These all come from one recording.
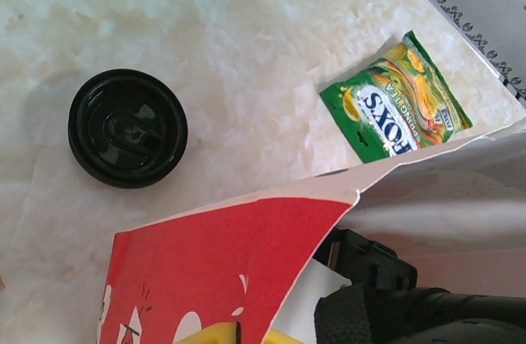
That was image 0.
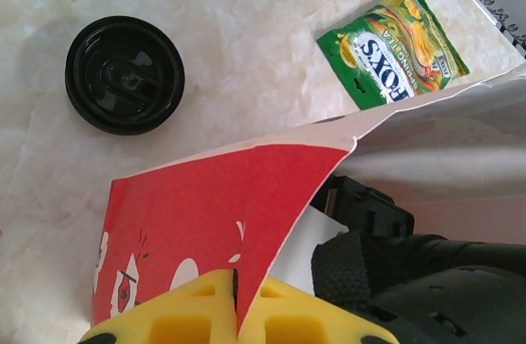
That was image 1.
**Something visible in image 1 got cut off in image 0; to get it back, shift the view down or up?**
down

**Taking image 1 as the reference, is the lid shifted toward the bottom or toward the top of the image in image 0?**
toward the bottom

